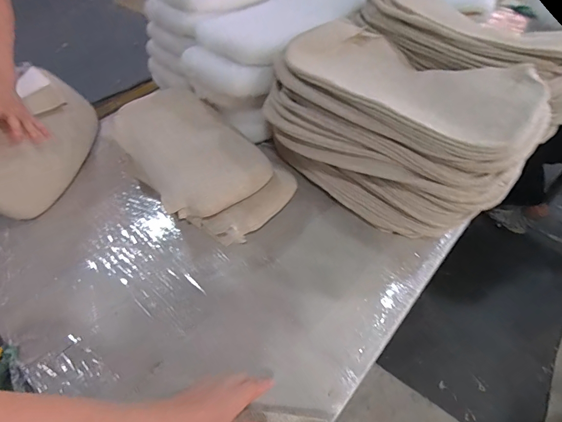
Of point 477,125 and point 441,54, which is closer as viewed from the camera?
point 477,125

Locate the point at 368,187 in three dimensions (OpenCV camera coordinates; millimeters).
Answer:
(174, -47, 712)

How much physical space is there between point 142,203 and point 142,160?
5.14 inches

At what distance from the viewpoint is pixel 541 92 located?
1.879ft

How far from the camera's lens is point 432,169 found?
584 mm

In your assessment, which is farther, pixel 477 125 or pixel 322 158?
pixel 322 158

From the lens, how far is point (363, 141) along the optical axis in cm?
64.4

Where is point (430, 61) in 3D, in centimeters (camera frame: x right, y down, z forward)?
(32.7, -32.5, 78.5)

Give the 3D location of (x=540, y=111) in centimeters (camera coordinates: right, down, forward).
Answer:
(40.5, -15.4, 55.9)

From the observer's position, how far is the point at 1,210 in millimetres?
789

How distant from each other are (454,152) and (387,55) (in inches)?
12.15

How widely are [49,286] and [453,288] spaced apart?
4.450 feet

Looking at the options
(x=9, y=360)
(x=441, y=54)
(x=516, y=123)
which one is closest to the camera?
(x=516, y=123)

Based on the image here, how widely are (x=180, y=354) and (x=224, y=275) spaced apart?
6.36 inches

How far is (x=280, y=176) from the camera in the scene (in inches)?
30.78

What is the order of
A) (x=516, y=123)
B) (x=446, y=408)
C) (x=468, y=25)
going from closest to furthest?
(x=516, y=123) → (x=468, y=25) → (x=446, y=408)

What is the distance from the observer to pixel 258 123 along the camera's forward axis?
955mm

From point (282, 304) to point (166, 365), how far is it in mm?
226

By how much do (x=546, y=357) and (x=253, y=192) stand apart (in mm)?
1252

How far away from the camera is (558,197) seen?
5.712ft

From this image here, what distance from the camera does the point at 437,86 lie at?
67.8 cm

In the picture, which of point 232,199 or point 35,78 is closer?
point 232,199

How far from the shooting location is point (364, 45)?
0.749m
